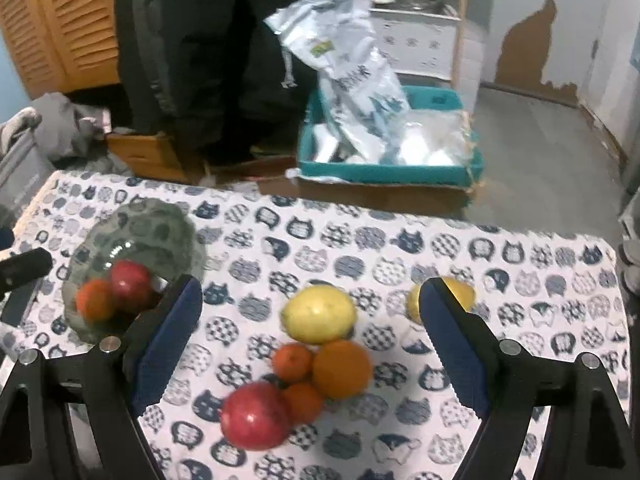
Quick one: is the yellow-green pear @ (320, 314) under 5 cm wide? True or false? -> false
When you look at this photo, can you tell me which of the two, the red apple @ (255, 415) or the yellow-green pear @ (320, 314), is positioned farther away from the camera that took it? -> the yellow-green pear
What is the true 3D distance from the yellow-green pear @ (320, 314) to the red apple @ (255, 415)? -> roughly 5 in
